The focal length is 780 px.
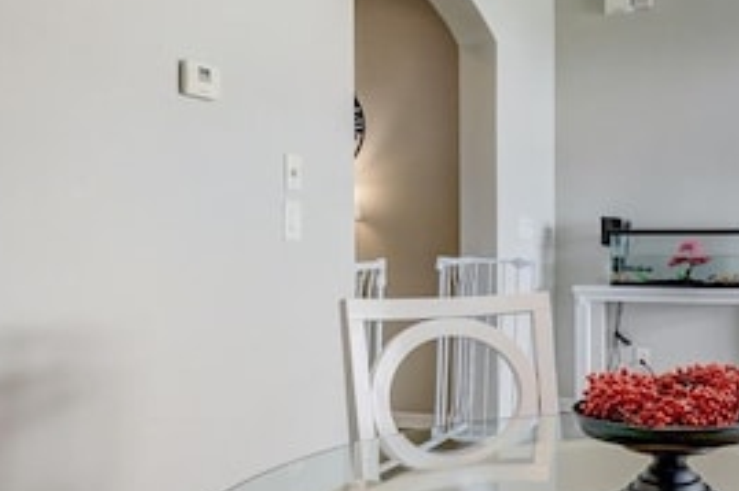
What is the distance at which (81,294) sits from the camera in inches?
79.0

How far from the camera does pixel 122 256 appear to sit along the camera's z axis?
210 centimetres

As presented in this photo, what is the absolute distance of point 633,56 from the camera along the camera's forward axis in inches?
170

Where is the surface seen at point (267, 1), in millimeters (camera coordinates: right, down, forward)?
(-282, -749, 2505)

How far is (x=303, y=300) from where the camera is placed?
8.76ft

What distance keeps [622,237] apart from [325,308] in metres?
2.20

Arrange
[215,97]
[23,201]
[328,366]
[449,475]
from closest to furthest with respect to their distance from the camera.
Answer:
[449,475] → [23,201] → [215,97] → [328,366]

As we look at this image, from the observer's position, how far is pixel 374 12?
4.45m

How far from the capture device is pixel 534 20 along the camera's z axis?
428 centimetres

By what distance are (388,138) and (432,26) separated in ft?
2.20

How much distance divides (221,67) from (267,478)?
122 centimetres

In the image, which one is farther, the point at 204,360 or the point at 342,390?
the point at 342,390

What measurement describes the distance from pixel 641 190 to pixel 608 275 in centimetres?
53

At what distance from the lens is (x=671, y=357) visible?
418 cm

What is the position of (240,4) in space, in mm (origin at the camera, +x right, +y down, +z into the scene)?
(-346, -705, 2405)

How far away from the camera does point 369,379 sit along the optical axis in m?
1.81

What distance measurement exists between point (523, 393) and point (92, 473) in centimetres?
103

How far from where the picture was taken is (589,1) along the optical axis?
4.42 m

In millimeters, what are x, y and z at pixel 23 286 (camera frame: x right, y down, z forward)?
(-706, 85, 1891)

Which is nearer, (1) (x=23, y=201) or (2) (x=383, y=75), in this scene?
(1) (x=23, y=201)

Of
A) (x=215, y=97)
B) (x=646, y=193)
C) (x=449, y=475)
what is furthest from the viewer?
(x=646, y=193)

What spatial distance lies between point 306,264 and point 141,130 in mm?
748

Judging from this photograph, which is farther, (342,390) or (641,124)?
(641,124)
